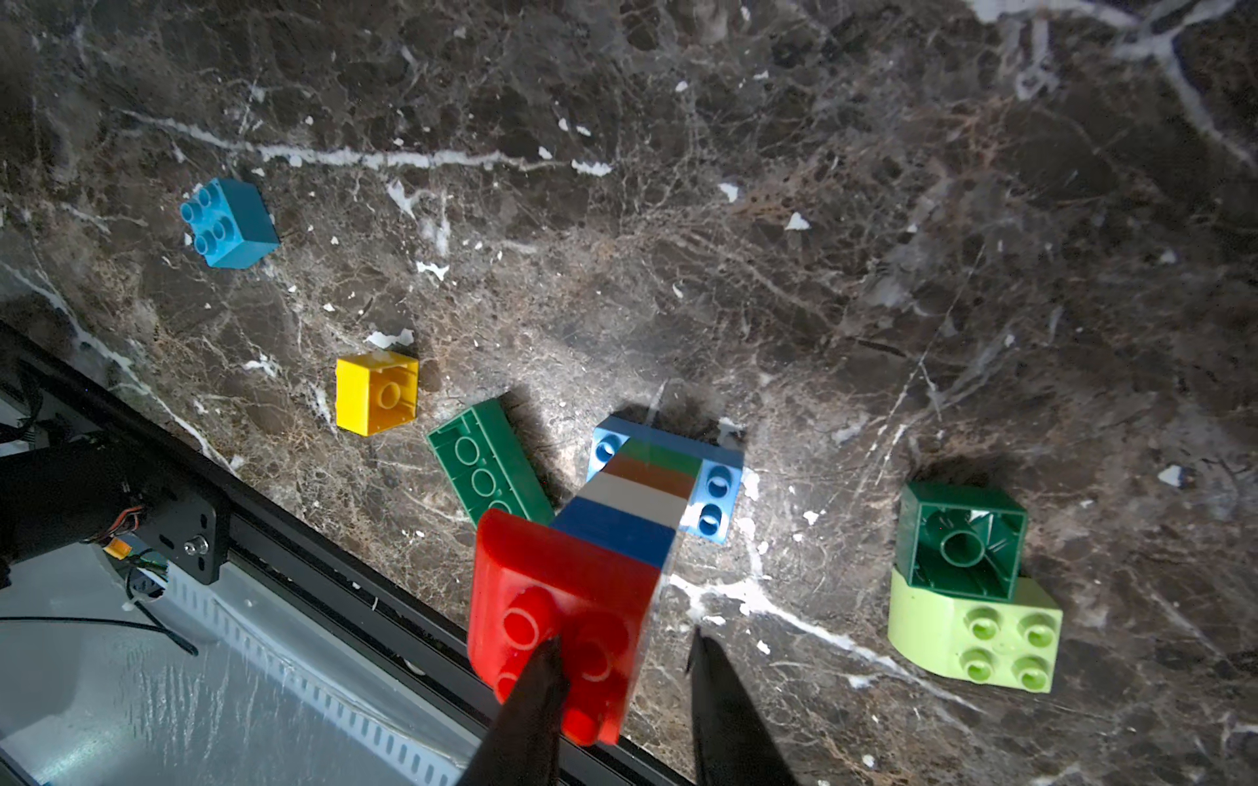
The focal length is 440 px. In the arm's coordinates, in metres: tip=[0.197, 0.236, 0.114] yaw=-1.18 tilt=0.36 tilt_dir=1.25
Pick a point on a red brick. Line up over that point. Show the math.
Red brick: at (544, 578)
Going straight down, the gripper lands at: (626, 655)
Error right in the picture ≈ -0.017 m
Error up in the picture ≈ 0.016 m
Picture right, in the arm's axes = (cos(yaw), sin(yaw)) = (cos(-1.18), sin(-1.18)) = (0.381, -0.925)
Picture up, in the arm's axes = (-sin(yaw), cos(yaw)) = (0.925, 0.381)
Move = error right × picture right + error up × picture up = -0.017 × (0.381, -0.925) + 0.016 × (0.925, 0.381) = (0.008, 0.022) m
Target = tip + move = (0.197, 0.236) + (0.008, 0.022) = (0.205, 0.258) m
Length of the move = √(0.008² + 0.022²) = 0.023 m
Lined up before the move (within 0.02 m)? 0.023 ≥ 0.02, so no
